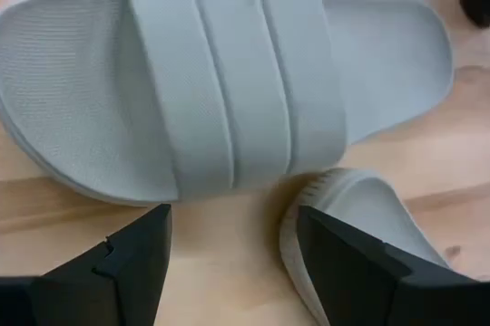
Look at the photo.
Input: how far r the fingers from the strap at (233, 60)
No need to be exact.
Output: 58 mm
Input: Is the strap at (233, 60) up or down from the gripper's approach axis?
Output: up
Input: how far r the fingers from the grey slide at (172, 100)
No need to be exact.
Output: 48 mm
